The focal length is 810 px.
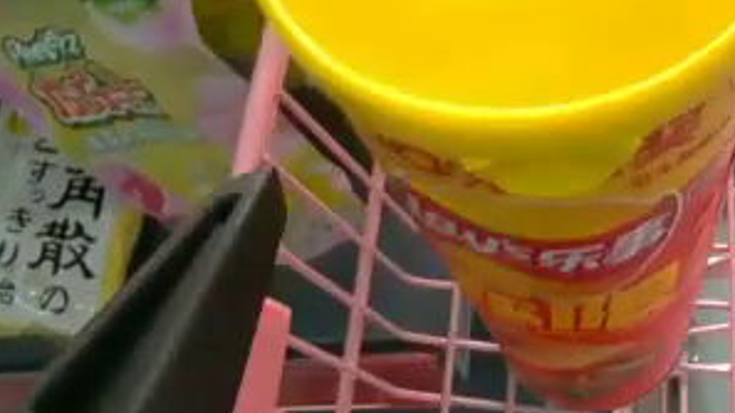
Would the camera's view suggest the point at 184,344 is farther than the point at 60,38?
No

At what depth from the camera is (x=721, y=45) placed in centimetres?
7.8

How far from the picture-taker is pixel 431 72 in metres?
0.086

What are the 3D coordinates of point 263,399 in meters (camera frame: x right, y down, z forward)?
(-0.023, 0.045, 0.197)

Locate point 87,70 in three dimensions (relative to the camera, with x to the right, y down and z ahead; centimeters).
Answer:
(-11.2, -5.6, 36.1)

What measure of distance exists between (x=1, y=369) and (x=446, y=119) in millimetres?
511

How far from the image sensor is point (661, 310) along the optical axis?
0.528 feet

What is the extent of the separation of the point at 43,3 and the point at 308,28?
0.296 meters

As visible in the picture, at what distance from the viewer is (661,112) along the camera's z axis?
8.2 cm

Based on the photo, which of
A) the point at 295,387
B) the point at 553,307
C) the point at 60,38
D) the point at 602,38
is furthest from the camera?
the point at 295,387

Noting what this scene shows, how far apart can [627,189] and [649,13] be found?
1.01 inches

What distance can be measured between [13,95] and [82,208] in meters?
0.116

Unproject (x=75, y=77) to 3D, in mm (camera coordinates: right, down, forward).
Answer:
(-120, -54, 373)

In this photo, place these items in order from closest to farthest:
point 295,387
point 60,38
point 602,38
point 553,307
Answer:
point 602,38
point 553,307
point 60,38
point 295,387

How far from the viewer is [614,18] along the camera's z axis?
0.082 m

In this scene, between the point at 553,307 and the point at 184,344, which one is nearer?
the point at 184,344

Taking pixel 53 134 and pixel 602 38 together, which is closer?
pixel 602 38

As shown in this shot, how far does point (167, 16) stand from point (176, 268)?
0.749 feet

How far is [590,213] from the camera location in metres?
0.105

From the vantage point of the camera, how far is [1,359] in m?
0.532

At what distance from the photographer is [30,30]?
0.368 meters

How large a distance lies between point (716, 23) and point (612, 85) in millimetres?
13

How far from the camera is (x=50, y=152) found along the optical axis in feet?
1.787
